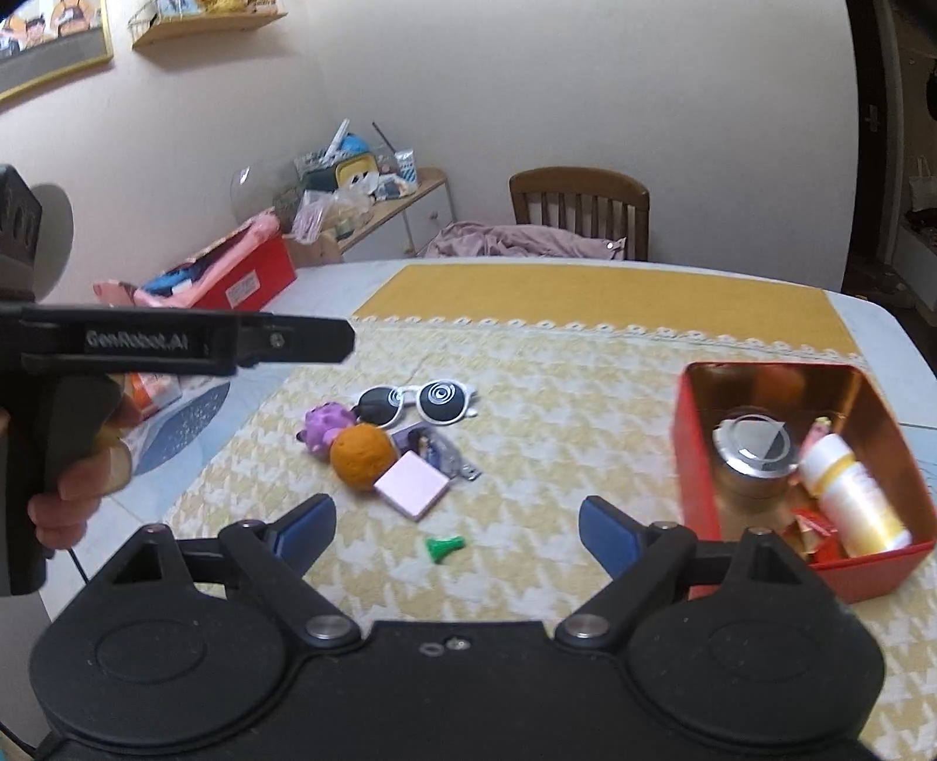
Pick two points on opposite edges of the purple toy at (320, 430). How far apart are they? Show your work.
True span ≈ 5.1 cm
Edges: (306, 448), (342, 404)
Span in the image = sqrt((342 - 306)^2 + (448 - 404)^2) = 57 px
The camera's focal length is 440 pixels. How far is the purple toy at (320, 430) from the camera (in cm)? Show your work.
Distance from the camera = focal length * true span / span in the image = 440 * 5.1 / 57 = 39.4 cm
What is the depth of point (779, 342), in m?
0.391
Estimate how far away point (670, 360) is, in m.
0.409
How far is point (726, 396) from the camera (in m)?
0.313
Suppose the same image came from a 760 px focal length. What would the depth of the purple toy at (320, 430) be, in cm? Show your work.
Distance from the camera = focal length * true span / span in the image = 760 * 5.1 / 57 = 68.0 cm
